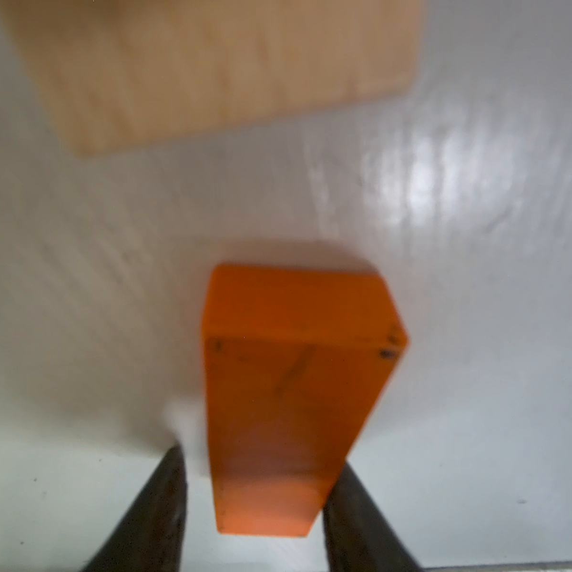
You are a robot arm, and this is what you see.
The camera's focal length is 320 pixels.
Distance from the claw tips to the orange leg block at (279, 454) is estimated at 4 centimeters.
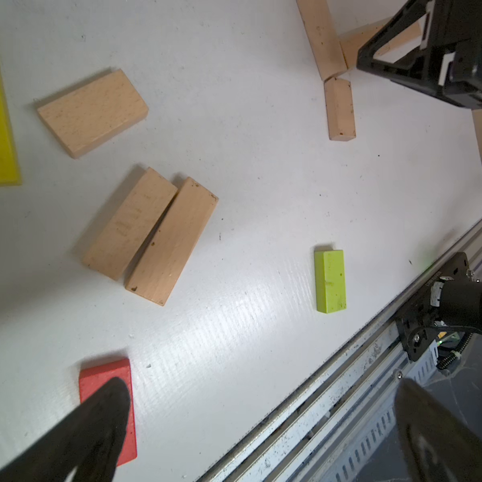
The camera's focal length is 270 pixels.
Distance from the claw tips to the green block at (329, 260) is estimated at 19 centimeters.
